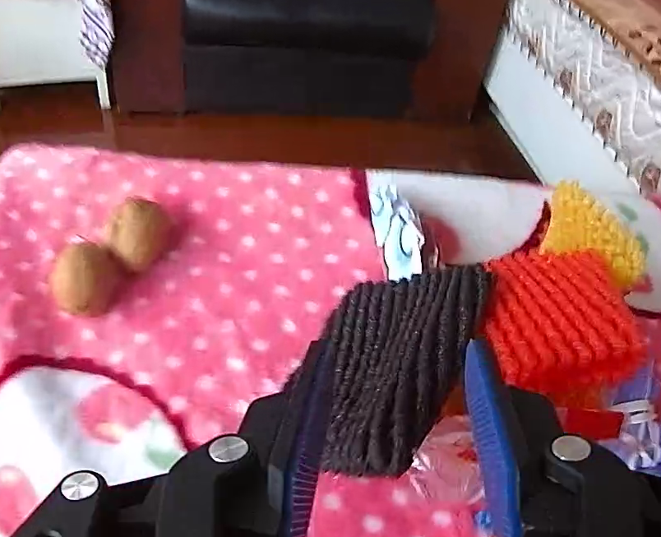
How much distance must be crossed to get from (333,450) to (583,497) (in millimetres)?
97

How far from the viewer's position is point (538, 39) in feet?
3.094

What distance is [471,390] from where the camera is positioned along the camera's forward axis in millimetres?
112

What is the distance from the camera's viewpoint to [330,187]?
29.2cm

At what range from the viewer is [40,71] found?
1.066 meters

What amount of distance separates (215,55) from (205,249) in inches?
36.15

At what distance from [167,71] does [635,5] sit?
1.022 metres

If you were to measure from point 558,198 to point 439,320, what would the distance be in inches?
3.76

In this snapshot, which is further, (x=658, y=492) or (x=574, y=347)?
(x=574, y=347)

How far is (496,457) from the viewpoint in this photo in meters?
0.083

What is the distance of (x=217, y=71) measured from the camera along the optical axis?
1069 millimetres

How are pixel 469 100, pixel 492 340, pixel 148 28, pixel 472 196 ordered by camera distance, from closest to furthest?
pixel 492 340, pixel 472 196, pixel 148 28, pixel 469 100

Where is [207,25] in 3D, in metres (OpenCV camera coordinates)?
(-0.273, -0.502, 0.961)

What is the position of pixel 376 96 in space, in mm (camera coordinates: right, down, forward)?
(106, -412, 1166)

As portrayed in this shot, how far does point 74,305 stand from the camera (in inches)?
8.54

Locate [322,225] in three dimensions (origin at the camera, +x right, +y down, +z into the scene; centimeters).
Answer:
(-0.4, -2.4, 28.1)

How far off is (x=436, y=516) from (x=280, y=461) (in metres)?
0.135

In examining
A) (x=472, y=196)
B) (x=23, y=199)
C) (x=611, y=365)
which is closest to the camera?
(x=611, y=365)

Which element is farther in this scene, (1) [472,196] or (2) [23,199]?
(1) [472,196]

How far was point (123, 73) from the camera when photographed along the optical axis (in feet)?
3.463

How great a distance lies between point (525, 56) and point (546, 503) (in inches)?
44.72

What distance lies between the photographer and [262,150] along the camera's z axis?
1126 millimetres

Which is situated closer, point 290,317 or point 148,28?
point 290,317
